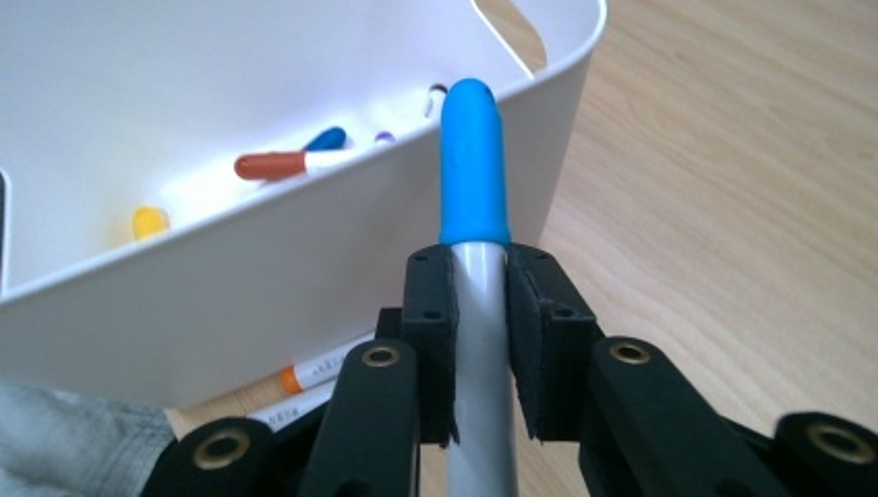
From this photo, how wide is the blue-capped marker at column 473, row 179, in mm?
~14 millimetres

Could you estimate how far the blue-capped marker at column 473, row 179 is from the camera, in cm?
~9.8 centimetres

